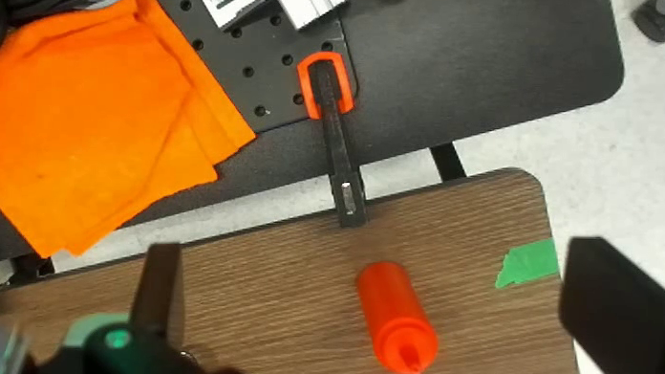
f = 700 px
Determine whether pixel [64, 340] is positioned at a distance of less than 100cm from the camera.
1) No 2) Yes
2
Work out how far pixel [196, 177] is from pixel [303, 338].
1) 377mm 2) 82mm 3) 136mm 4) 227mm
3
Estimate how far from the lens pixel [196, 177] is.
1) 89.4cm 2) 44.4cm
2
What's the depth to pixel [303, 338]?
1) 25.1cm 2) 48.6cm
2
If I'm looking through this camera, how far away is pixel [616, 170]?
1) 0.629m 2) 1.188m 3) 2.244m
2
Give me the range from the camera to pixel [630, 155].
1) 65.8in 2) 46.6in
2
